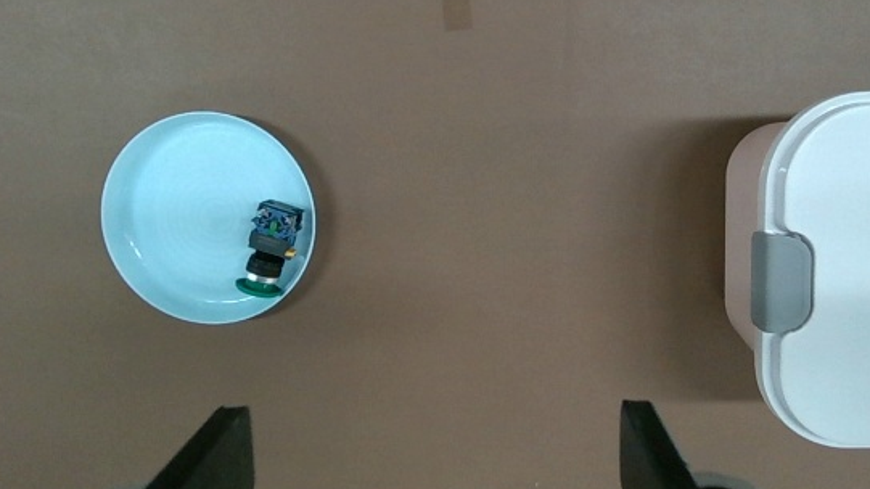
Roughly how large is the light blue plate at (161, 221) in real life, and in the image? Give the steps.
Physical span ~ 18.5 cm
Edge pixels: (100, 217), (315, 217)
Apparent span = 315 - 100 = 215 px
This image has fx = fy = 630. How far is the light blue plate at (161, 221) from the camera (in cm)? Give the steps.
Distance from the camera = focal length * physical span / apparent span = 630 * 18.5 / 215 = 54.2 cm
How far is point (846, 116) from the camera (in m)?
0.384
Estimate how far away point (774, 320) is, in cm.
39.5
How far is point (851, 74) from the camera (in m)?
0.531
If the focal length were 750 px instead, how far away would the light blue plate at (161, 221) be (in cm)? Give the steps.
Distance from the camera = focal length * physical span / apparent span = 750 * 18.5 / 215 = 64.5 cm
